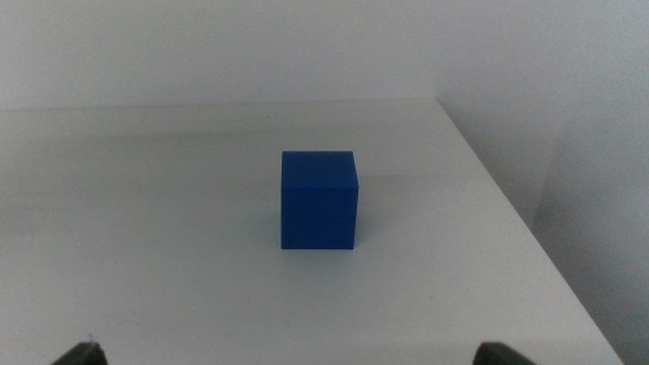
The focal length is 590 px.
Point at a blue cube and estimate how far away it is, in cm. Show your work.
Location: (319, 183)
Edge pixels: (319, 152), (319, 248)
Size in the image = 248 - 152 = 96 px
Physical size ≈ 6.5 cm
Depth = focal length · physical size / size in the image = 590 · 6.5 / 96 = 39.9 cm
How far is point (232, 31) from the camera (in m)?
0.568
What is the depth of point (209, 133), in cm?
55.1
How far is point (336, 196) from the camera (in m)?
0.367
